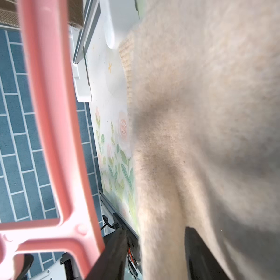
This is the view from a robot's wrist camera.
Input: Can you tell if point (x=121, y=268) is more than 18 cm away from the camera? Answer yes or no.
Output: no
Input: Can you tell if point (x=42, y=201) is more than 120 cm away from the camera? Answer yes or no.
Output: no
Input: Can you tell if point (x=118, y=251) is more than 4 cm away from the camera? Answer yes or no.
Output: yes
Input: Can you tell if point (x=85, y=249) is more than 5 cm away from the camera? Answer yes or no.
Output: yes
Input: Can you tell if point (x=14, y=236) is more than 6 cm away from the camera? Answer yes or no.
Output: yes
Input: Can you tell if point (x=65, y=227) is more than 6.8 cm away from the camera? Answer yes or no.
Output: yes
